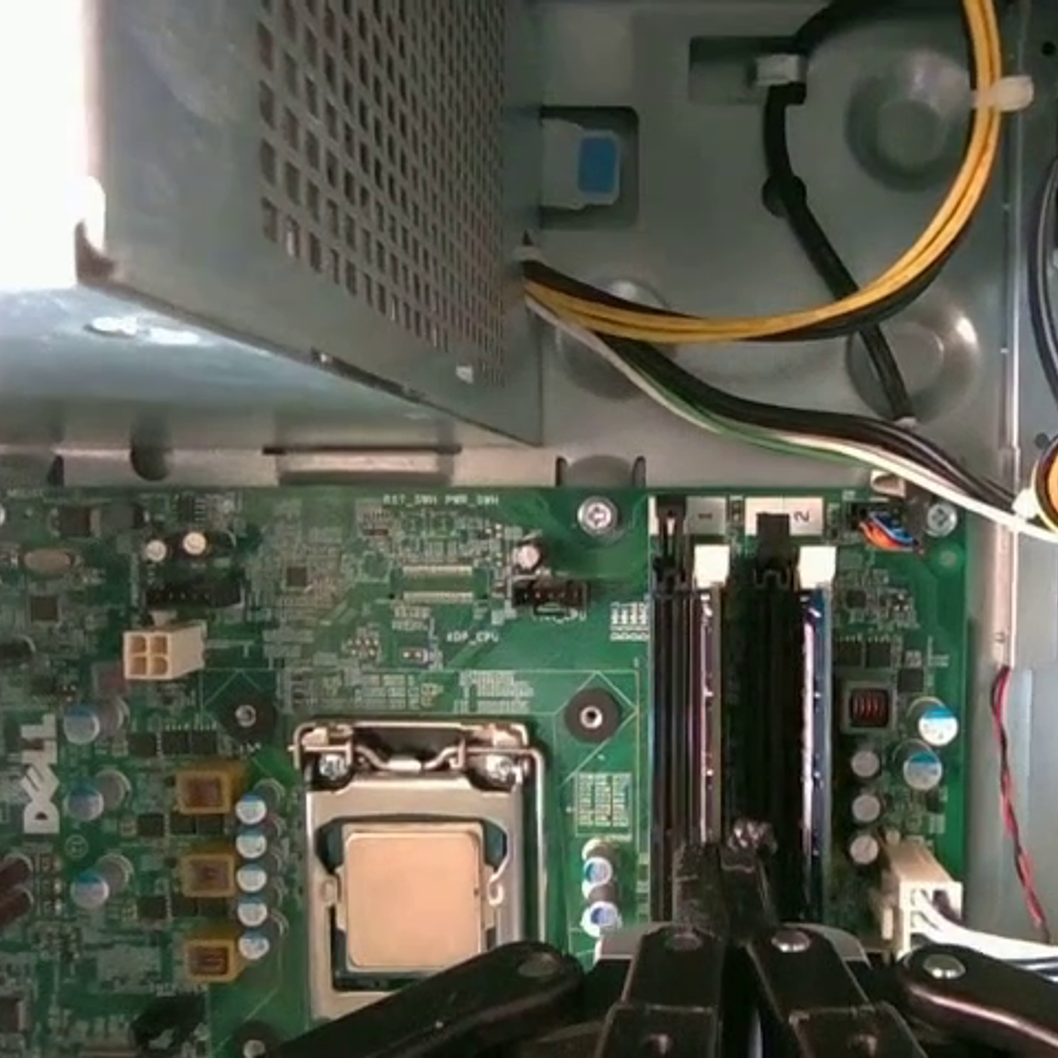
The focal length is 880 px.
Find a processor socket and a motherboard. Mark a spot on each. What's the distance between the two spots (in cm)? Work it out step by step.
Processor socket: pixel (415, 880), depth: about 18.4 cm
Motherboard: pixel (402, 638), depth: about 18.7 cm
Gap in the image plane: about 5.1 cm
Depth gap = 18.7 - 18.4 = 0.3 cm
Distance = sqrt(gap in the image plane^2 + depth gap^2) = sqrt(5.1^2 + 0.3^2) = 5.1 cm
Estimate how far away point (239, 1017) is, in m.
0.191
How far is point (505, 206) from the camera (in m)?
0.154
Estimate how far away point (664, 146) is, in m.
0.192
